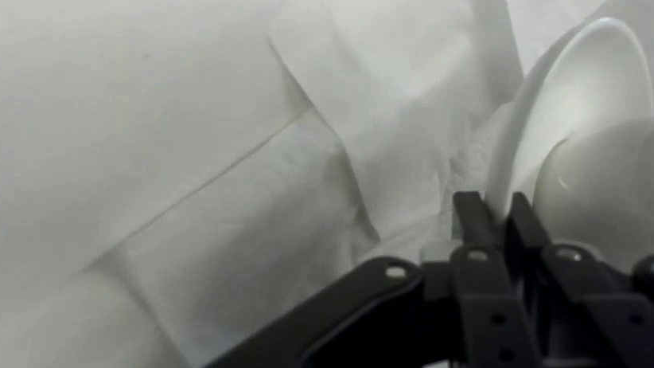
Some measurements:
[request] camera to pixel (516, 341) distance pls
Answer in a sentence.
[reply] It's roughly 9.1 cm from the lens.
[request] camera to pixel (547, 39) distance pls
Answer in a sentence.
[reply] It's roughly 31.8 cm from the lens.
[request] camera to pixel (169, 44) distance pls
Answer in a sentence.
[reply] It's roughly 16.9 cm from the lens.
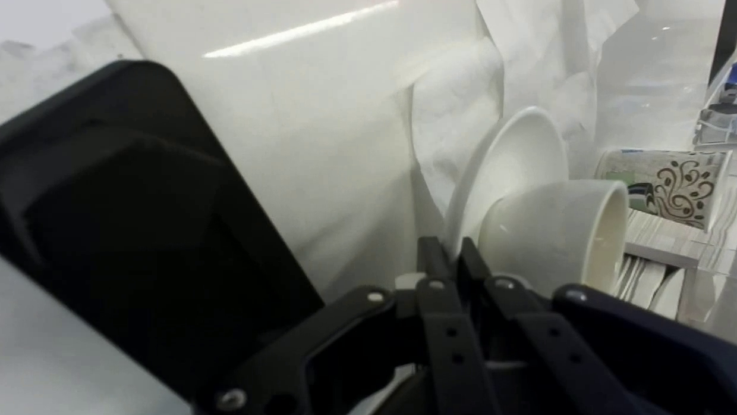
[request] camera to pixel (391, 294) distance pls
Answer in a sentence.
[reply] It's roughly 12.3 cm from the lens.
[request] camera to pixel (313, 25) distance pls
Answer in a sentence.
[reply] It's roughly 17.4 cm from the lens.
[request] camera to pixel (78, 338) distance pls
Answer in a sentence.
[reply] It's roughly 13.3 cm from the lens.
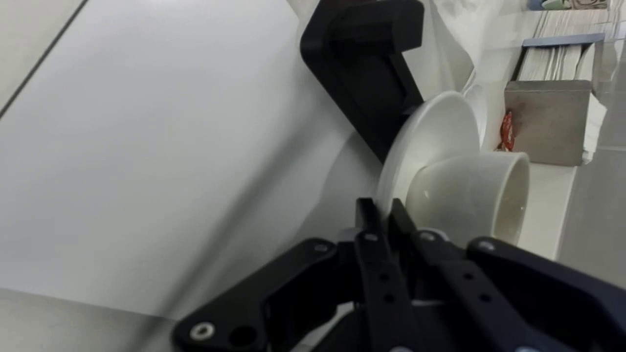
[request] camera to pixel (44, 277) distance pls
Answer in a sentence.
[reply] It's roughly 11.7 cm from the lens.
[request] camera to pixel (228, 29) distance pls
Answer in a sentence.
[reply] It's roughly 15.4 cm from the lens.
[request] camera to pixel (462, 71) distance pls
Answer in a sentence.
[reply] It's roughly 39.1 cm from the lens.
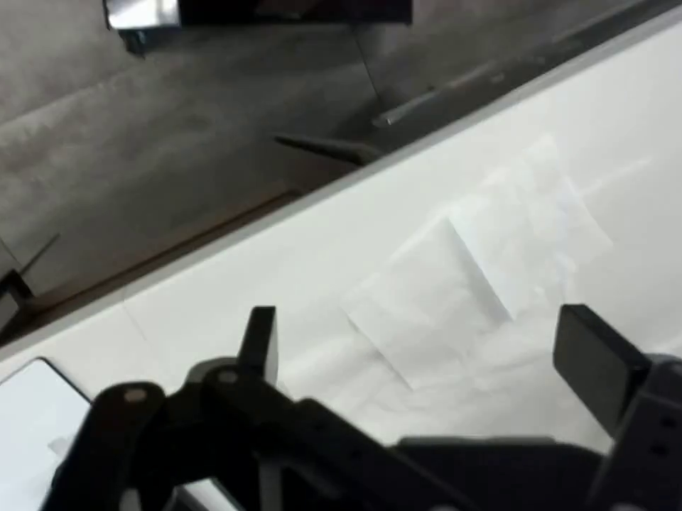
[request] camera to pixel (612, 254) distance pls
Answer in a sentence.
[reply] It's roughly 50.5 cm from the lens.
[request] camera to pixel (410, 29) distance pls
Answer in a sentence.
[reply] It's roughly 120.3 cm from the lens.
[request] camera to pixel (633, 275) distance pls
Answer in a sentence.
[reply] It's roughly 52.1 cm from the lens.
